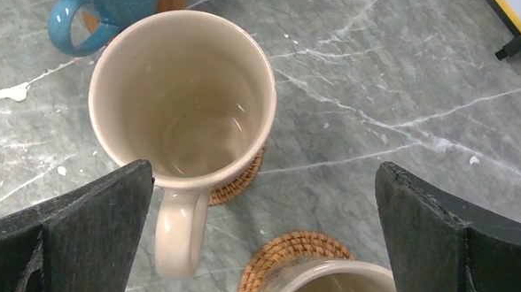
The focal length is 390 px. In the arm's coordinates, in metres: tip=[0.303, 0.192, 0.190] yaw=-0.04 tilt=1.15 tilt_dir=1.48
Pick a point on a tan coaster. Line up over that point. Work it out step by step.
Tan coaster: at (228, 195)
Where the gripper would land: (250, 203)
Offset right in the image ≈ -0.019 m
Offset up in the image ≈ 0.006 m
Image right, in the arm's axes = (cos(yaw), sin(yaw)) = (cos(-0.04), sin(-0.04)) = (0.999, -0.040)
Image up, in the arm's axes = (-sin(yaw), cos(yaw)) = (0.040, 0.999)
Move = offset right × image right + offset up × image up = -0.019 × (0.999, -0.040) + 0.006 × (0.040, 0.999) = (-0.019, 0.007) m
New position = tip + move = (0.303, 0.192) + (-0.019, 0.007) = (0.284, 0.199) m
Length of the move = √((-0.019)² + 0.007²) = 0.02025 m
Lined up before the move (within 0.02 m)? 0.02025 ≥ 0.02, so no
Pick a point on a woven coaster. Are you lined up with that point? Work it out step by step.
Woven coaster: at (300, 243)
Where the gripper would land: (250, 203)
Offset right in the image ≈ 0.041 m
Offset up in the image ≈ -0.032 m
Image right, in the arm's axes = (cos(yaw), sin(yaw)) = (cos(-0.04), sin(-0.04)) = (0.999, -0.040)
Image up, in the arm's axes = (-sin(yaw), cos(yaw)) = (0.040, 0.999)
Move = offset right × image right + offset up × image up = 0.041 × (0.999, -0.040) + (-0.032) × (0.040, 0.999) = (0.040, -0.034) m
New position = tip + move = (0.303, 0.192) + (0.040, -0.034) = (0.343, 0.158) m
Length of the move = √(0.040² + (-0.034)²) = 0.052 m
Lined up (within 0.02 m)? 0.052 ≥ 0.02, so no
